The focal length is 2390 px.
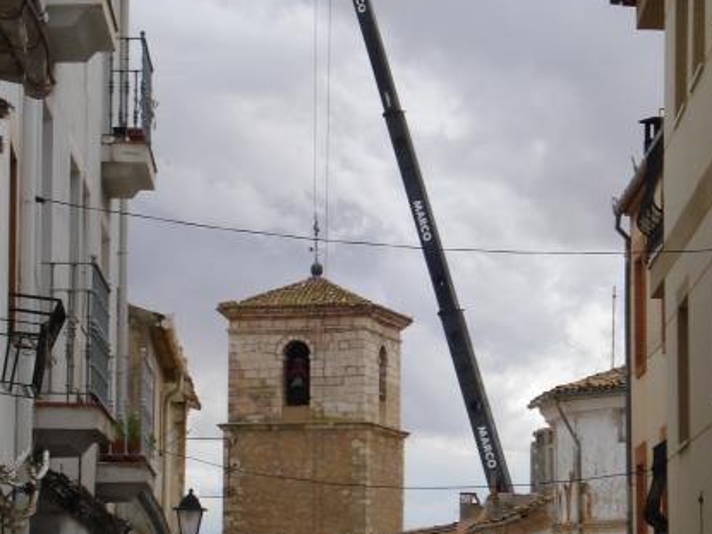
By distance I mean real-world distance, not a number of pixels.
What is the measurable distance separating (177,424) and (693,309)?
95.7 ft

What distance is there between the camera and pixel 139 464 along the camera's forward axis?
74.7ft

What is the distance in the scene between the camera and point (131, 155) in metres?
23.2

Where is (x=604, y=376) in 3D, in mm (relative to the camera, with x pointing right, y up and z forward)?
(4358, -1924, 41867)

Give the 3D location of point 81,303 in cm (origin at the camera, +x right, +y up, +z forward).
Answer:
(-221, -29, 1932)

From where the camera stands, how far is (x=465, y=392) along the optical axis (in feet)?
172

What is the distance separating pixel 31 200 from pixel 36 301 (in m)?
1.10

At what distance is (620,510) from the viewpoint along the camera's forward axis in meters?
40.6

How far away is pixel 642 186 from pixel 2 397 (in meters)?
13.6

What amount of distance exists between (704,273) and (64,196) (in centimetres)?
520

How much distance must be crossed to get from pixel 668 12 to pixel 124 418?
6.72 metres

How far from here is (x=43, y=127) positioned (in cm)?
1850

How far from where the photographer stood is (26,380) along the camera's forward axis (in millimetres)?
15610

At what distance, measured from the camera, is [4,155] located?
1599cm

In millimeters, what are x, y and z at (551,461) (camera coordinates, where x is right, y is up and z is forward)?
(3646, -3614, 44558)

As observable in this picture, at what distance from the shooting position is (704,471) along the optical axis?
62.4 feet

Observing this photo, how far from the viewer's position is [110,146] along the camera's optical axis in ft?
75.9

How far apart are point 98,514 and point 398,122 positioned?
31.0 meters
